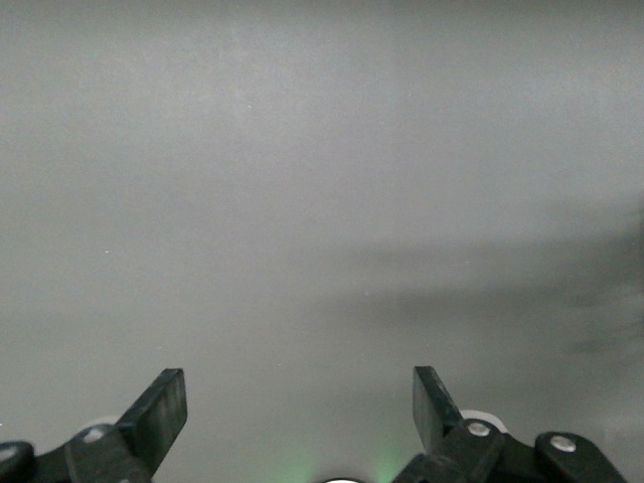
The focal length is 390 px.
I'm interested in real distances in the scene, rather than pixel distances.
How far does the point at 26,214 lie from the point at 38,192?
0.135 feet

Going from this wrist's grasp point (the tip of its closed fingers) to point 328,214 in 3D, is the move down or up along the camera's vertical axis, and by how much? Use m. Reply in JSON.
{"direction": "up", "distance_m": 0.108}

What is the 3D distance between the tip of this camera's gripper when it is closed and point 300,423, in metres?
0.550

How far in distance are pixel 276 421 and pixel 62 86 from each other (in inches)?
23.87

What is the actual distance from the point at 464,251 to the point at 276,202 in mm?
292

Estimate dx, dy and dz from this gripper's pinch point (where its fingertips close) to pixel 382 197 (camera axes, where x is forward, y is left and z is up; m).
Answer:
(0.408, -0.095, 0.133)

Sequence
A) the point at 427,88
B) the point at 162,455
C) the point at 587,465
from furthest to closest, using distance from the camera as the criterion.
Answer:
the point at 427,88, the point at 162,455, the point at 587,465

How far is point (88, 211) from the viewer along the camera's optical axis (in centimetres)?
58.3

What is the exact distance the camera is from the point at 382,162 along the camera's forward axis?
1.842ft

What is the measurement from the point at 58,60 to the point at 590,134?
2.466 feet

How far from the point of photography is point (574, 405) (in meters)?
0.645

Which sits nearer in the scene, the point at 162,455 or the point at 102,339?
the point at 162,455

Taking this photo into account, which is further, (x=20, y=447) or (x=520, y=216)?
(x=520, y=216)

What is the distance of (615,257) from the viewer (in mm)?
588

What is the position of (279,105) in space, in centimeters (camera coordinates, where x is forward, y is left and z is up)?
(54.6, 6.4, 19.7)

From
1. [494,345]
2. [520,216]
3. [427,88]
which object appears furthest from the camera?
[494,345]

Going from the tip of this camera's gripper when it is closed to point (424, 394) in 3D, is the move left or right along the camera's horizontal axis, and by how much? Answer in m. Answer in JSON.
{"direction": "right", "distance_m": 0.044}

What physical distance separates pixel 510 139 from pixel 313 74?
293 millimetres

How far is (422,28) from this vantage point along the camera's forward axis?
52.1 cm

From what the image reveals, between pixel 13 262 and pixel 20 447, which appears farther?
pixel 13 262

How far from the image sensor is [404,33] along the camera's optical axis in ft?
1.716

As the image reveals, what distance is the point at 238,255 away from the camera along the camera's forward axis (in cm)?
59.5

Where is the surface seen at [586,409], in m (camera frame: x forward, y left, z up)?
(0.646, -0.437, -0.273)

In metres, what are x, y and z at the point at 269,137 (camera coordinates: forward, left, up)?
(0.556, 0.080, 0.155)

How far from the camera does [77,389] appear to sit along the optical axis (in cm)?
65.0

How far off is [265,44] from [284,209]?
0.227 metres

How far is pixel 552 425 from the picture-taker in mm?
654
